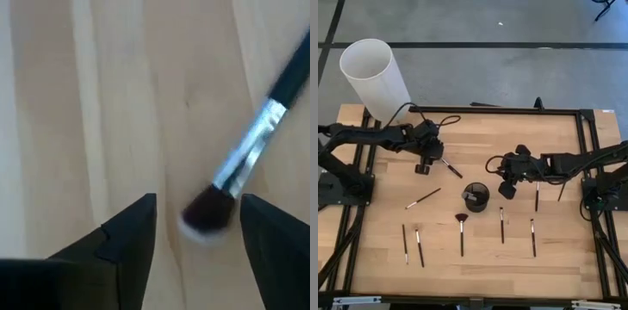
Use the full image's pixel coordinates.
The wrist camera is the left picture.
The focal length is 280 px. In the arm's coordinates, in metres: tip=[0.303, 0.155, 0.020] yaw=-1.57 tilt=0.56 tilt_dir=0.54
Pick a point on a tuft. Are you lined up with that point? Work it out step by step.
Tuft: at (204, 214)
Spot straight below the gripper: (212, 203)
Error right in the picture: about -0.004 m
Error up in the picture: about -0.005 m
Picture right, in the arm's axes = (cos(yaw), sin(yaw)) = (cos(-1.57), sin(-1.57)) = (0.001, -1.000)
Picture up, in the arm's axes = (-sin(yaw), cos(yaw)) = (1.000, 0.001)
Move = error right * picture right + error up * picture up = -0.004 * (0.001, -1.000) + (-0.005) * (1.000, 0.001) = (-0.005, 0.004) m
New position = tip + move = (0.303, 0.155) + (-0.005, 0.004) = (0.298, 0.159) m
Distance to move = sqrt((-0.005)^2 + 0.004^2) = 0.006 m
Lined up (within 0.02 m)? 0.006 < 0.02, so yes
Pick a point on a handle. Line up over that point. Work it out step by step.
Handle: at (308, 52)
Spot straight below the gripper: (212, 203)
Error right in the picture: about 0.046 m
Error up in the picture: about 0.068 m
Picture right, in the arm's axes = (cos(yaw), sin(yaw)) = (cos(-1.57), sin(-1.57)) = (0.001, -1.000)
Picture up, in the arm's axes = (-sin(yaw), cos(yaw)) = (1.000, 0.001)
Move = error right * picture right + error up * picture up = 0.046 * (0.001, -1.000) + 0.068 * (1.000, 0.001) = (0.068, -0.046) m
New position = tip + move = (0.303, 0.155) + (0.068, -0.046) = (0.371, 0.109) m
Distance to move = sqrt(0.068^2 + (-0.046)^2) = 0.082 m
Lined up before the move (within 0.02 m)? 0.082 >= 0.02, so no
